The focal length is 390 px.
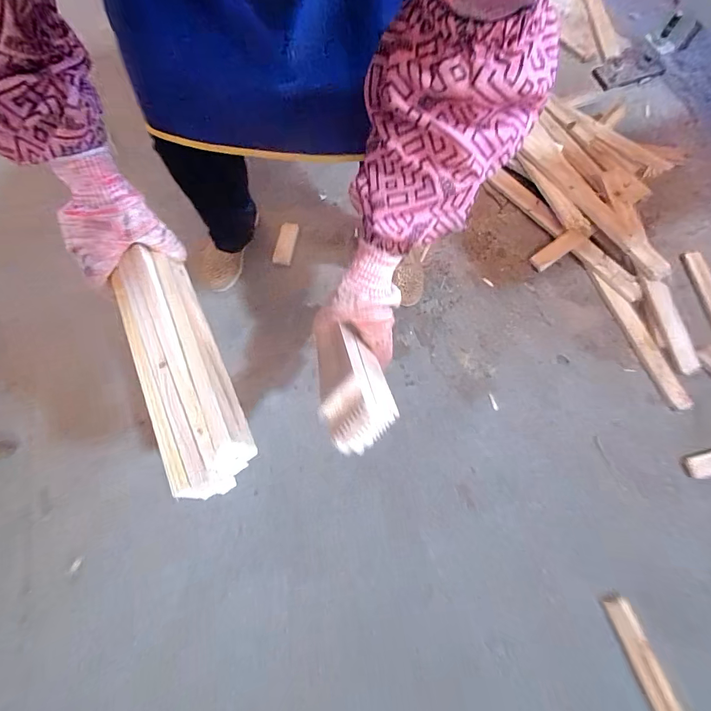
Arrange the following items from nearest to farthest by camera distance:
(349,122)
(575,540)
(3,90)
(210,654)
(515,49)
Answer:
1. (515,49)
2. (3,90)
3. (349,122)
4. (210,654)
5. (575,540)

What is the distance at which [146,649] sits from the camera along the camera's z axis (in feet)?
2.126

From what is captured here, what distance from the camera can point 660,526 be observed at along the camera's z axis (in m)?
0.757

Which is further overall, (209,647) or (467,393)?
(467,393)

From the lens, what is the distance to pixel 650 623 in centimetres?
70.2

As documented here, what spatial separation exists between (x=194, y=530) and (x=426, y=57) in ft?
2.659

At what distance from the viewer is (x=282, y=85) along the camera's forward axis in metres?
0.451

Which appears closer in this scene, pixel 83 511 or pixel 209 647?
pixel 209 647

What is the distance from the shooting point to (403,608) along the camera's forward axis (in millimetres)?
713

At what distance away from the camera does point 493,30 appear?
10.15 inches

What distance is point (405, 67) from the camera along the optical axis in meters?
0.283

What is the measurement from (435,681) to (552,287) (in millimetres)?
818

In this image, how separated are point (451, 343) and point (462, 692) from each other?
0.641 metres

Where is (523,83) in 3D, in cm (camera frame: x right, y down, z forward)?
(12.2, -19.7, 28.0)

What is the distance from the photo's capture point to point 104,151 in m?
0.382

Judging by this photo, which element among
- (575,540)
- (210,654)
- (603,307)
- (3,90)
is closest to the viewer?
(3,90)

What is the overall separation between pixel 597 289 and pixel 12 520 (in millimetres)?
1286

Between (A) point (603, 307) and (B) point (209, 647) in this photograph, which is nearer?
(B) point (209, 647)

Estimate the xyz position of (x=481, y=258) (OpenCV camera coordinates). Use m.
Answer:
(0.299, -0.229, 0.917)

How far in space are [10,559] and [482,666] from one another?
872mm

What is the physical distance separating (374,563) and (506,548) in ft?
0.827

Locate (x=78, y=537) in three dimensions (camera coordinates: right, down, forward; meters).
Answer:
(-0.523, 0.344, 0.730)

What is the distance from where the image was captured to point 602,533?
0.757 metres
